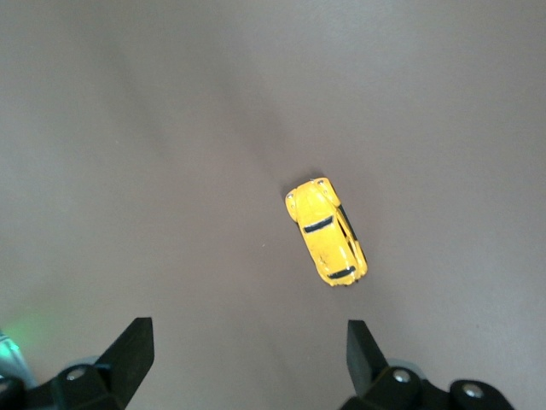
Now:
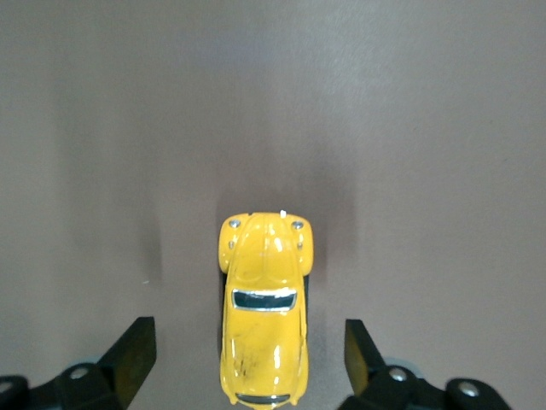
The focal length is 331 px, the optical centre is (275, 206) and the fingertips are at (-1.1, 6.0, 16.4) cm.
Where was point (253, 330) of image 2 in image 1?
[319, 240]
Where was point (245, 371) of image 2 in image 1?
[324, 261]
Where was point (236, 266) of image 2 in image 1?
[299, 215]
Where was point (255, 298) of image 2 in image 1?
[314, 226]
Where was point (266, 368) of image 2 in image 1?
[334, 256]
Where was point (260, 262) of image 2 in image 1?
[309, 208]
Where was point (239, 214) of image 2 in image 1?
[291, 190]
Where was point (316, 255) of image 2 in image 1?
[339, 193]
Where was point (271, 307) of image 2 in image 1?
[323, 226]
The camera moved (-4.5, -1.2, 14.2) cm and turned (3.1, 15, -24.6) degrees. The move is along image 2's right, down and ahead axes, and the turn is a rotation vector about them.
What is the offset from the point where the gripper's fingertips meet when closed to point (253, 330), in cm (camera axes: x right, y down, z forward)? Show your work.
Same point in image 1: (319, 240)
Lens distortion: small
Without the rotation = (319, 240) rotated by (-3.1, -15, 24.6) degrees = (212, 255)
Disparity in y = 255 - 330 = -75 px
Pixels from centre = 255 - 206 = 49 px
Depth = (focal length · move down - pixels from centre · move ahead) / disparity = (331 · (-1.2) - 49 · 14.2) / (-75) = (-397.2 - 695.8) / (-75) = -1093 / (-75) = 14.6 cm
Right of the camera = (x - centre x) · depth / focal length = (253 - 275) · 14.6 / 331 = -1.0 cm
Down from the camera = (y - centre y) · depth / focal length = (330 - 206) · 14.6 / 331 = 5.5 cm
From the fingertips = (right, down, depth) - fingertips = (-1.0, 5.5, 14.6) - (-1.1, 6.0, 16.4) = (0.1, -0.5, -1.8) cm
Between the fingers? yes
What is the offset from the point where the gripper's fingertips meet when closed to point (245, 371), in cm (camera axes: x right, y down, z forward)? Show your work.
Same point in image 1: (324, 261)
Lens distortion: small
Without the rotation = (324, 261) rotated by (-3.1, -15, 24.6) degrees = (208, 277)
Disparity in y = 277 - 371 = -94 px
Pixels from centre = 277 - 206 = 71 px
Depth = (focal length · move down - pixels from centre · move ahead) / disparity = (331 · (-1.2) - 71 · 14.2) / (-94) = (-397.2 - 1008.2) / (-94) = -1405.4 / (-94) = 15.0 cm
Right of the camera = (x - centre x) · depth / focal length = (245 - 275) · 15.0 / 331 = -1.4 cm
Down from the camera = (y - centre y) · depth / focal length = (371 - 206) · 15.0 / 331 = 7.5 cm
From the fingertips = (right, down, depth) - fingertips = (-1.4, 7.5, 15.0) - (-1.1, 6.0, 16.4) = (-0.3, 1.5, -1.4) cm
Between the fingers? maybe
